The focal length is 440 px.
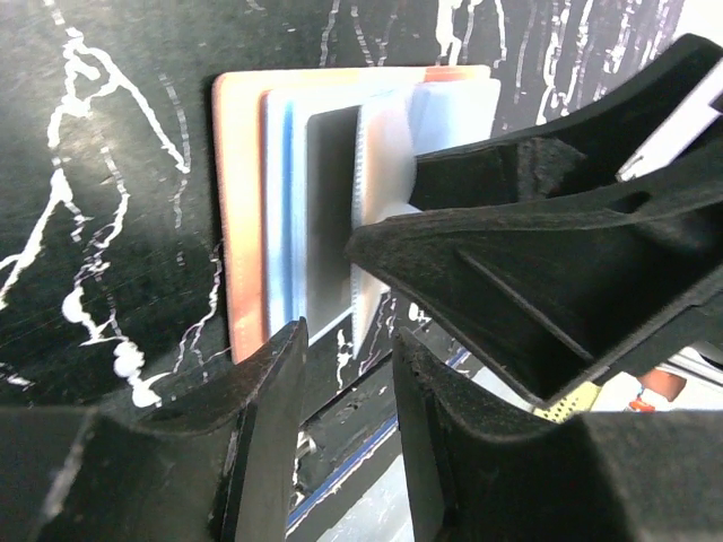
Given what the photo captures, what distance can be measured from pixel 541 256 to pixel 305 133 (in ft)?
0.263

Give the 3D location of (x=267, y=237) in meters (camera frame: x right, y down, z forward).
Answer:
(-0.029, -0.012, 0.149)

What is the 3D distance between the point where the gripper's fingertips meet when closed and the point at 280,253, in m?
0.036

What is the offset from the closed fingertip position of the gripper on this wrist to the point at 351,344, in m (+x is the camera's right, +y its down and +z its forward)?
(0.001, 0.018, 0.084)

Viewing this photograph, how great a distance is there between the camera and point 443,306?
143mm

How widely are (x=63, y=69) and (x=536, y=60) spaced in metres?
0.264

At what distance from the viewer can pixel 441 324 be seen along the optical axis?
0.474 feet

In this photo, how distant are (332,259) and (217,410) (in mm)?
104

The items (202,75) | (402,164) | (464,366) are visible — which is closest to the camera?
(202,75)

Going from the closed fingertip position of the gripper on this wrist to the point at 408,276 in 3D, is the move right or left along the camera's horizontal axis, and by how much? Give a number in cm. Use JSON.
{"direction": "right", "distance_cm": 1.9}

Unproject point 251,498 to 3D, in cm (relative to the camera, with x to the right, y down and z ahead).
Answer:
(-1.7, 3.6, 7.1)

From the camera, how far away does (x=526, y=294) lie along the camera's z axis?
13.0cm

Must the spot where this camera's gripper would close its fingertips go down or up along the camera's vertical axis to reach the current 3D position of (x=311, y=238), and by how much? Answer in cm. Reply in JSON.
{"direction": "up", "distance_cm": 3.2}

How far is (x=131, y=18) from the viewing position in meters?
0.101

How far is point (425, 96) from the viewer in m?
0.185

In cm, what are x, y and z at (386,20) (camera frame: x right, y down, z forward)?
(1.2, -9.4, 16.3)

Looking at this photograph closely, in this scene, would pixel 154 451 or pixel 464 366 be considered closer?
pixel 154 451

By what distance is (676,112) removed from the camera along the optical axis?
15.4 cm

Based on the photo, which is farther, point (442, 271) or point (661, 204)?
point (442, 271)

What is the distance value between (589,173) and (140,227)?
0.527 ft

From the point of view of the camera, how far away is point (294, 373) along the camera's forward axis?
4.63 inches

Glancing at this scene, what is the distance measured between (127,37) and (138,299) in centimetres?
6.9

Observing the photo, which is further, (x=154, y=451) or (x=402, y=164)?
(x=402, y=164)

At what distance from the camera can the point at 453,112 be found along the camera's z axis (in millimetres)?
205

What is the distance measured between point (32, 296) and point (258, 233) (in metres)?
0.065

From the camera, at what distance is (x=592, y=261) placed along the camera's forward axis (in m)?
0.120

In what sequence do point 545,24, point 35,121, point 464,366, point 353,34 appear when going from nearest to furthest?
point 35,121 < point 353,34 < point 545,24 < point 464,366
